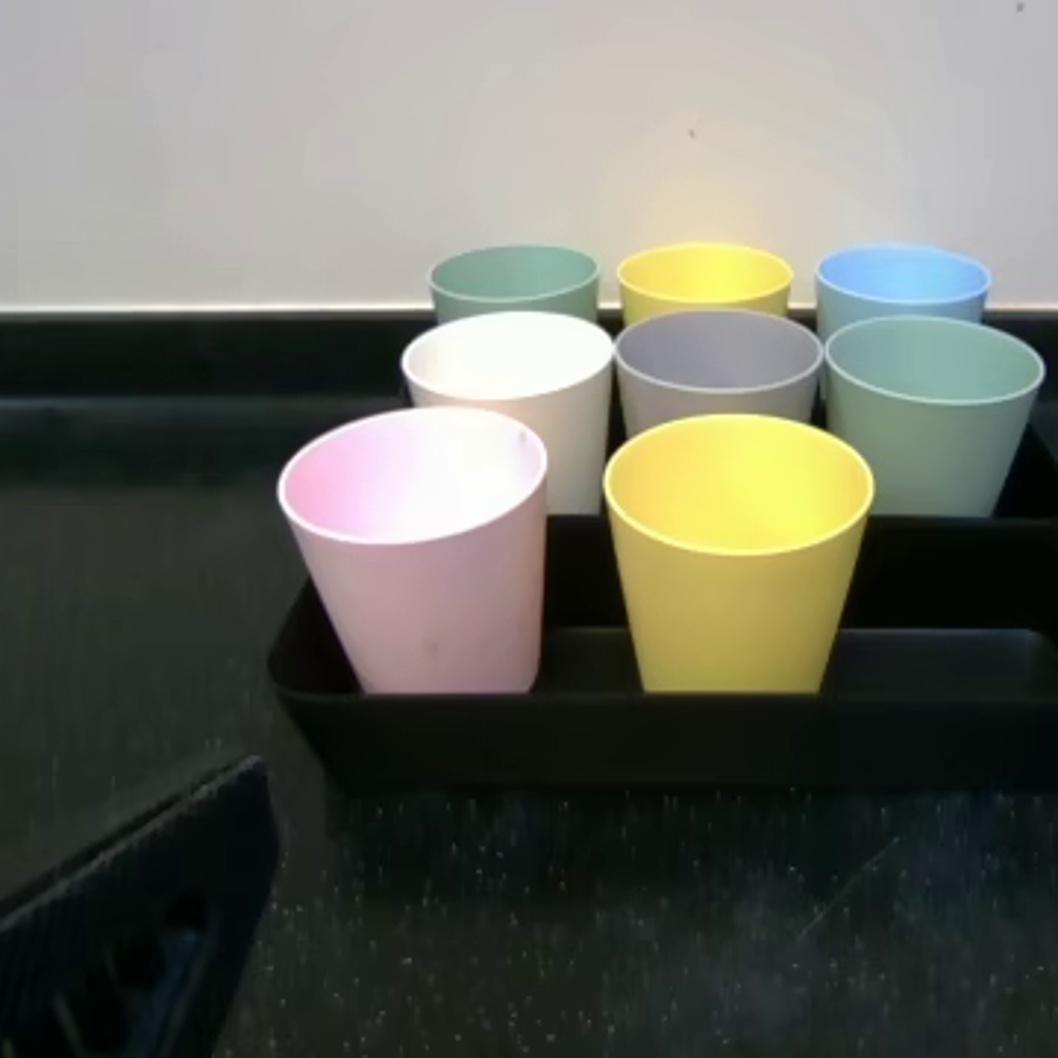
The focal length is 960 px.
Viewing this photo the right way up, on which side of the yellow cup at pixel (739, 489) does the pale pink cup at pixel (412, 489) appear: left or right?
A. left
B. right
Answer:
A.
If you nudge a selection box from the pale pink cup at pixel (412, 489) to the yellow cup at pixel (739, 489) on this image using arrow keys, do you press right or left?
A. right
B. left
Answer:
A.
Is the pixel column number of the sage green cup at pixel (968, 368) lower than that of the image's centre column?
A. yes
B. no
Answer:
B.
Is the strip of image to the left of the sage green cup at pixel (968, 368) wider than the strip to its right?
A. no
B. yes
Answer:
B.
